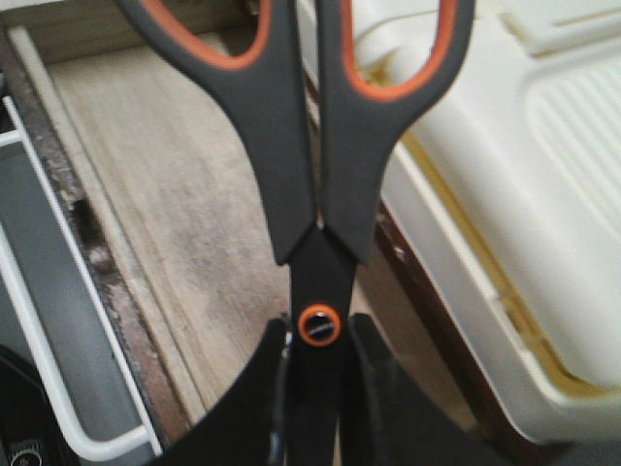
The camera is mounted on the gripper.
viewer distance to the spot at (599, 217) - 18.4 cm.
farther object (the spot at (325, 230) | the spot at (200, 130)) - The spot at (200, 130).
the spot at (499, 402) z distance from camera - 21.2 cm.
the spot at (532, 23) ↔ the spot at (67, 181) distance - 22.2 cm.
